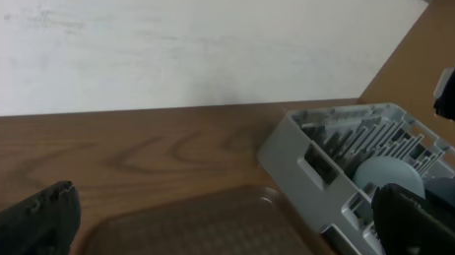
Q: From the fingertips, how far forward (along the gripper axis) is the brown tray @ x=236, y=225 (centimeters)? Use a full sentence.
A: In the pointing direction, the distance still to close between the jaws and the brown tray @ x=236, y=225 is 23.2 centimeters.
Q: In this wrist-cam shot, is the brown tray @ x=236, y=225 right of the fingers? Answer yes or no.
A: yes
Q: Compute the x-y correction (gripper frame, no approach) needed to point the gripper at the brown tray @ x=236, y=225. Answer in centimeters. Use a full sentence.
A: The in-plane displacement from the gripper axis to the brown tray @ x=236, y=225 amounts to 1.3 centimeters right and 28.5 centimeters down.
